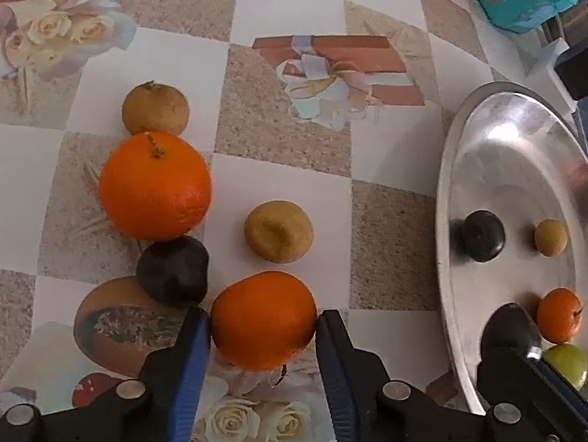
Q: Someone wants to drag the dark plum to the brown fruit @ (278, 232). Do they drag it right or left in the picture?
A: Right.
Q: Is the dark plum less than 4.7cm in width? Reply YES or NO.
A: YES.
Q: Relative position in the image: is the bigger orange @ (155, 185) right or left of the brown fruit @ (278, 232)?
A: Left.
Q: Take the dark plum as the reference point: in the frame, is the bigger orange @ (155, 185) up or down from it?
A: Up.
